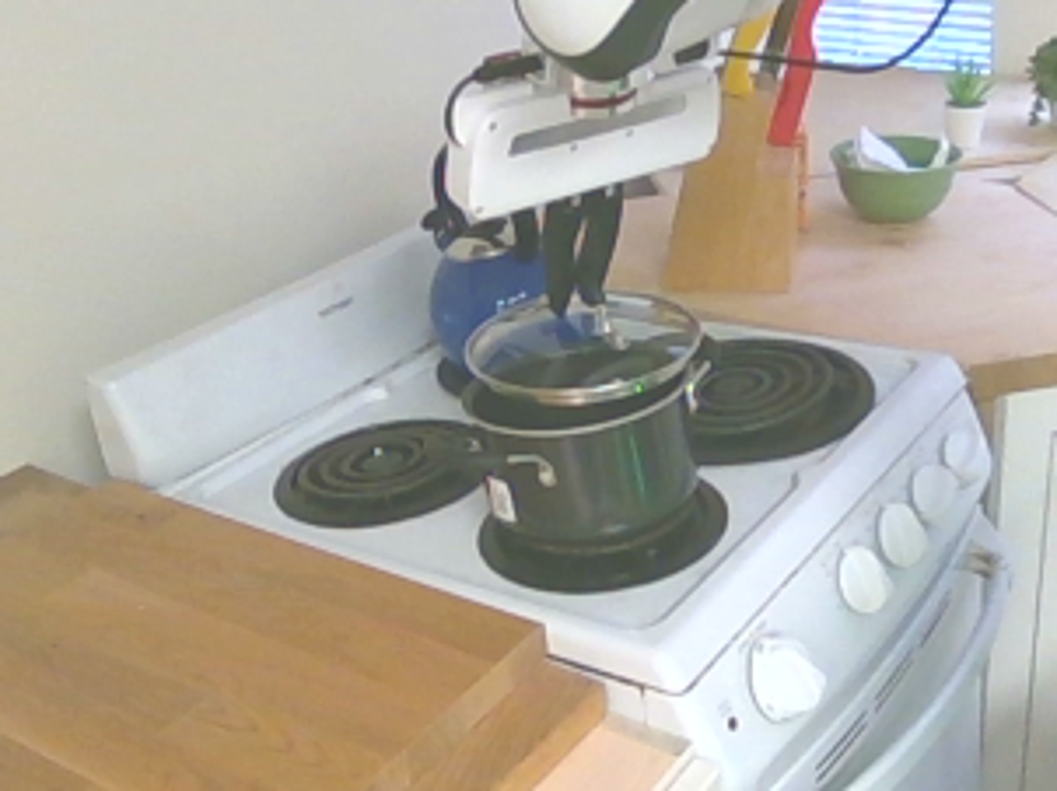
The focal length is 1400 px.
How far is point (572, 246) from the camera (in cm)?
95.3
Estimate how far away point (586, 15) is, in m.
0.71
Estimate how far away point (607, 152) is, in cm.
92.2
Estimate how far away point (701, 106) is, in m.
0.95
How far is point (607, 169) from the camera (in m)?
0.93
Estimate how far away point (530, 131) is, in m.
0.88
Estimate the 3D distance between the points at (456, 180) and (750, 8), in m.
0.22
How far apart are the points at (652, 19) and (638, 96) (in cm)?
20.9
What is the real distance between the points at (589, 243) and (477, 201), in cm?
11.3
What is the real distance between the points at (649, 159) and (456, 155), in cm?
14.3
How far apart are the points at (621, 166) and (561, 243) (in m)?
0.07
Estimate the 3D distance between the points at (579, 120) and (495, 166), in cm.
6.6
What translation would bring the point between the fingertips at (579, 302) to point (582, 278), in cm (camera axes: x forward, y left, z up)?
-2.4, -0.3, 1.6
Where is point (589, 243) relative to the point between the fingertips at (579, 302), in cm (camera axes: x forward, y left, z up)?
-2.9, -0.7, 4.0
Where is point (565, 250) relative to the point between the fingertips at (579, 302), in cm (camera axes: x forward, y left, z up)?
-4.1, 0.9, 3.4
